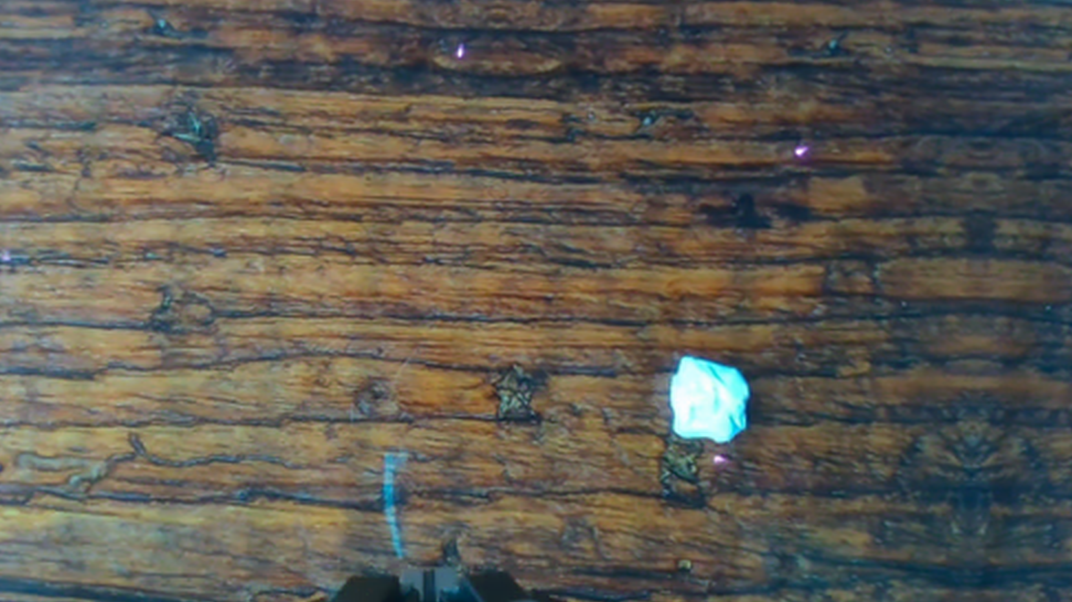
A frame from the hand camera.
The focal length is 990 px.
The camera is separated from the garbage by 17in.
